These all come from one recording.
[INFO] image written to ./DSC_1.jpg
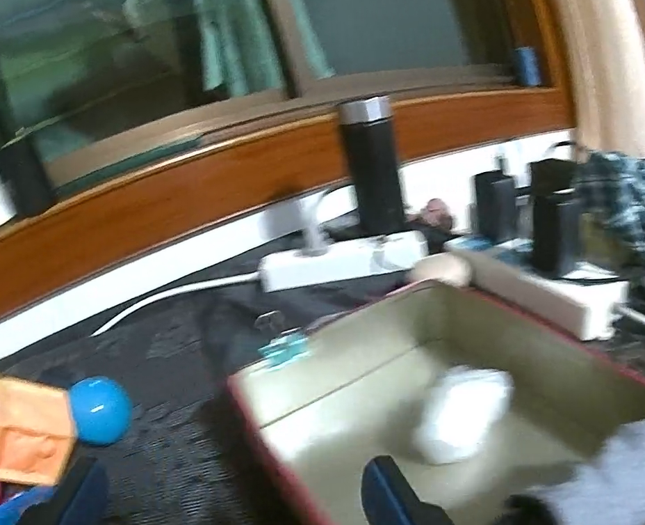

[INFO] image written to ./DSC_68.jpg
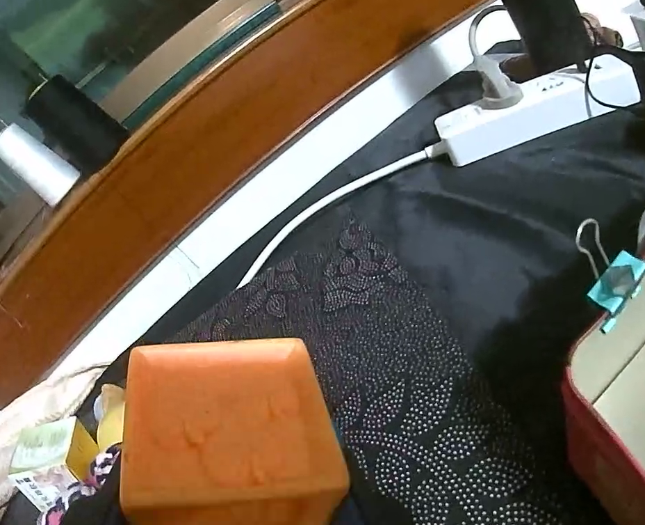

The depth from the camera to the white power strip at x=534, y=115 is 29.1 cm.
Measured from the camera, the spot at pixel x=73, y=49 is 54.4 cm away.
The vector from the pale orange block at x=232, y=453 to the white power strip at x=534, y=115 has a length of 31.9 cm.
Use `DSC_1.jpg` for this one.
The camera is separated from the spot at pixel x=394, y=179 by 50.1 cm.
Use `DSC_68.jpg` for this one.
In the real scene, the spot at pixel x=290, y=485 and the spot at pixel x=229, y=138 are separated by 38.7 cm, point to point.
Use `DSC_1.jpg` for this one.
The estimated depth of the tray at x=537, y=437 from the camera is 22.6 cm.
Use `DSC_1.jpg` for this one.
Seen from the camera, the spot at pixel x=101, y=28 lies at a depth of 70.0 cm.
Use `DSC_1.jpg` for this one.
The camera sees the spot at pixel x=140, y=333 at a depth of 44.6 cm.
